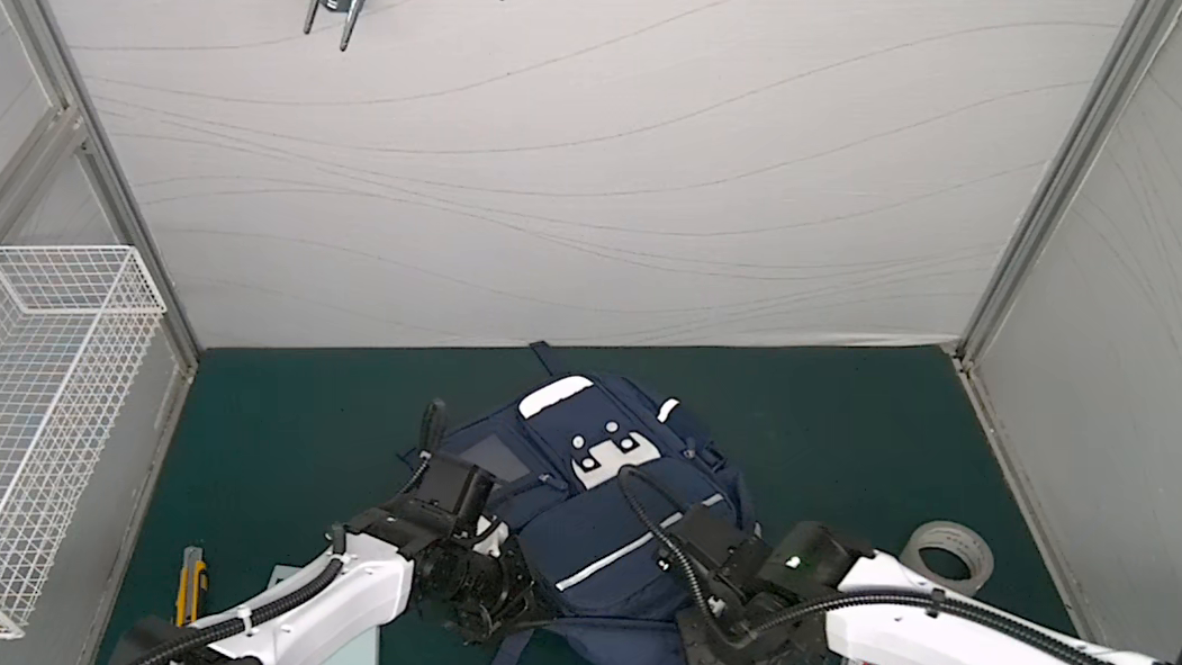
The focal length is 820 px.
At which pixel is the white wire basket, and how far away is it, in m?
(16, 367), 0.780 m
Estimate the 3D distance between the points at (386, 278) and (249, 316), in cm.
22.2
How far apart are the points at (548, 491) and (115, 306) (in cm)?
50.5
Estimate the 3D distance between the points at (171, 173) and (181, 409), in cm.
34.2
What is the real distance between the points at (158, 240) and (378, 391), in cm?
35.3
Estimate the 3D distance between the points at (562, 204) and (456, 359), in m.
0.289
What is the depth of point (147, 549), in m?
1.028
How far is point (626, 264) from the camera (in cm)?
116.7
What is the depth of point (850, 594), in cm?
54.6
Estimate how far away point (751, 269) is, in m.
1.162
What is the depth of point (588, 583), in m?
0.878
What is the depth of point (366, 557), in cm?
60.8
